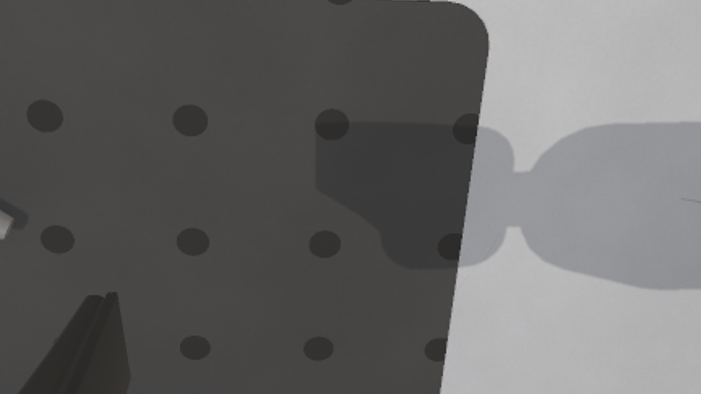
To center the gripper's aim on pixel column 672, row 341, which vertical direction in the camera picture?
a. up
b. down
Answer: b
In the wrist-mounted camera's frame, is an up or a down shift needed to point at pixel column 167, row 347?
a. up
b. down
Answer: b
L/R offset to pixel column 167, row 347 from the tips?
a. right by 6.8 cm
b. left by 6.8 cm
Answer: b
Is pixel column 672, row 341 positioned to the left or right of the gripper in this frame?
a. right
b. left
Answer: a
Tell me how much farther the gripper must advance to line up with pixel column 167, row 347.
a. 7.4 cm
b. 16.1 cm
Answer: a
Is the gripper going to be short of pixel column 672, row 341 even after moving 10 cm in the direction it points?
a. Yes
b. No
Answer: b
